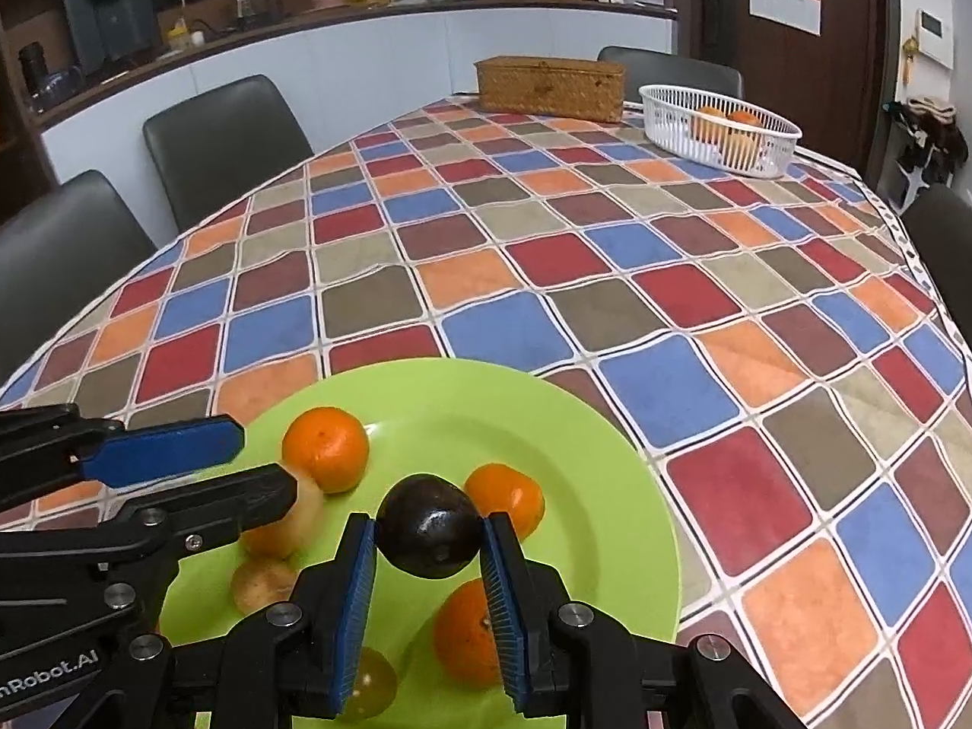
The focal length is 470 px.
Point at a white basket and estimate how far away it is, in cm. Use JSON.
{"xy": [672, 112], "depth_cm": 47.4}
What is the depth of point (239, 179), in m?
0.910
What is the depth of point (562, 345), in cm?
27.5
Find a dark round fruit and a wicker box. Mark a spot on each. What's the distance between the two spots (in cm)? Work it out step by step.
Dark round fruit: pixel (430, 538), depth ≈ 11.4 cm
Wicker box: pixel (551, 89), depth ≈ 64.1 cm
Difference in the image plane ≈ 58.9 cm
Depth difference = 64.1 - 11.4 = 52.7 cm
Distance = √(difference in the image plane² + depth difference²) = √(58.9² + 52.7²) = 79.0 cm
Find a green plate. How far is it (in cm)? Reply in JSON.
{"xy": [573, 424], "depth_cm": 21.2}
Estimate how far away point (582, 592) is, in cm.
16.5
